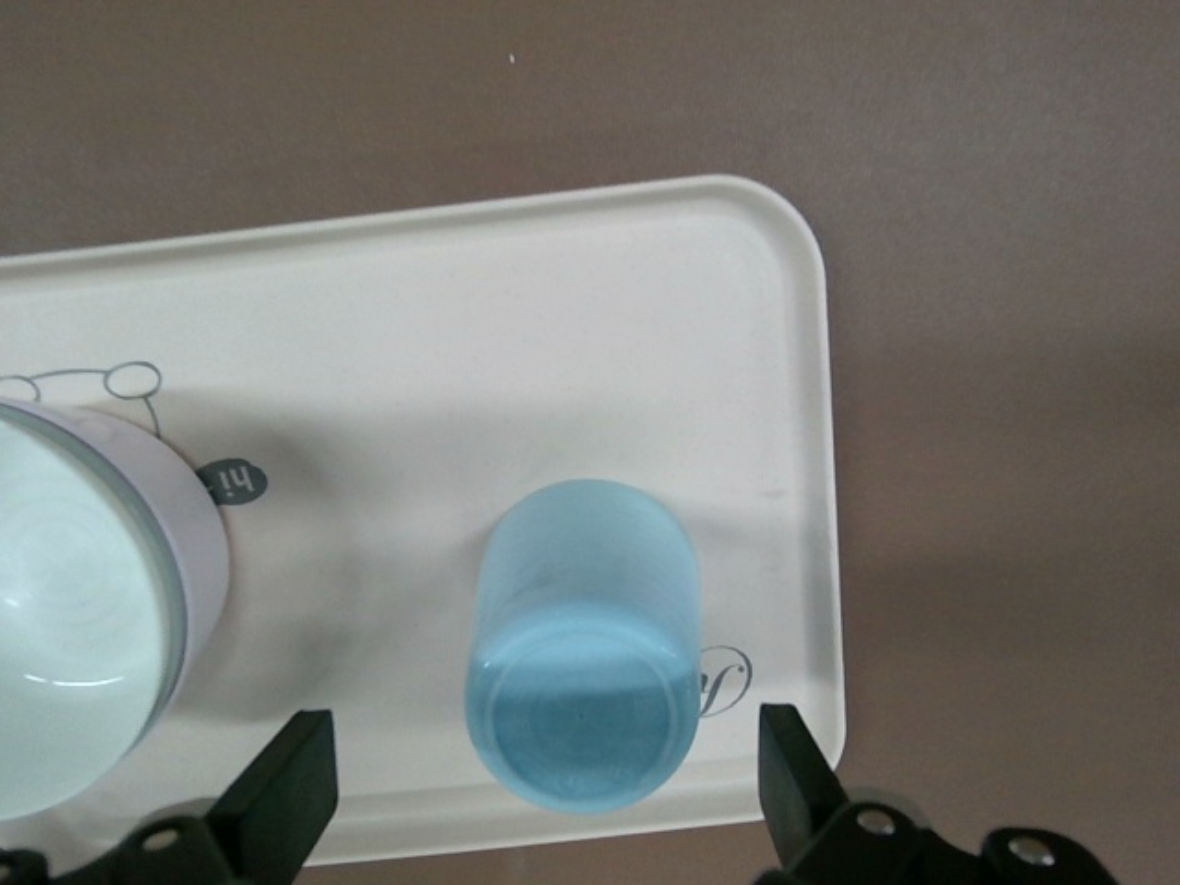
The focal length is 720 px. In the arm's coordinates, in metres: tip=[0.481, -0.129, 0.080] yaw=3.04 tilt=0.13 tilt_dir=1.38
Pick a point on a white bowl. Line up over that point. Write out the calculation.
White bowl: at (113, 533)
Where the gripper would land: (550, 720)
Offset right in the image ≈ -0.113 m
Offset up in the image ≈ 0.038 m
Image right, in the arm's axes = (cos(yaw), sin(yaw)) = (cos(3.04), sin(3.04)) = (-0.995, 0.101)
Image up, in the arm's axes = (-sin(yaw), cos(yaw)) = (-0.101, -0.995)
Move = offset right × image right + offset up × image up = -0.113 × (-0.995, 0.101) + 0.038 × (-0.101, -0.995) = (0.109, -0.049) m
Goal = tip + move = (0.481, -0.129) + (0.109, -0.049) = (0.590, -0.178) m
Length of the move = √(0.109² + (-0.049)²) = 0.120 m
Lined up before moving (within 0.02 m)? 0.120 ≥ 0.02, so no
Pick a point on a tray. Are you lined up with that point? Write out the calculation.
Tray: at (371, 382)
Where the gripper would land: (550, 720)
Offset right in the image ≈ -0.062 m
Offset up in the image ≈ 0.069 m
Image right, in the arm's axes = (cos(yaw), sin(yaw)) = (cos(3.04), sin(3.04)) = (-0.995, 0.101)
Image up, in the arm's axes = (-sin(yaw), cos(yaw)) = (-0.101, -0.995)
Move = offset right × image right + offset up × image up = -0.062 × (-0.995, 0.101) + 0.069 × (-0.101, -0.995) = (0.055, -0.075) m
Goal = tip + move = (0.481, -0.129) + (0.055, -0.075) = (0.536, -0.204) m
Length of the move = √(0.055² + (-0.075)²) = 0.093 m
Lined up (within 0.02 m)? 0.093 ≥ 0.02, so no
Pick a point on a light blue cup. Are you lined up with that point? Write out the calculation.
Light blue cup: at (583, 677)
Where the gripper would land: (550, 720)
Offset right in the image ≈ 0.008 m
Offset up in the image ≈ 0.011 m
Image right, in the arm's axes = (cos(yaw), sin(yaw)) = (cos(3.04), sin(3.04)) = (-0.995, 0.101)
Image up, in the arm's axes = (-sin(yaw), cos(yaw)) = (-0.101, -0.995)
Move = offset right × image right + offset up × image up = 0.008 × (-0.995, 0.101) + 0.011 × (-0.101, -0.995) = (-0.009, -0.010) m
Goal = tip + move = (0.481, -0.129) + (-0.009, -0.010) = (0.472, -0.139) m
Length of the move = √((-0.009)² + (-0.010)²) = 0.013 m
Lined up (within 0.02 m)? 0.013 < 0.02, so yes
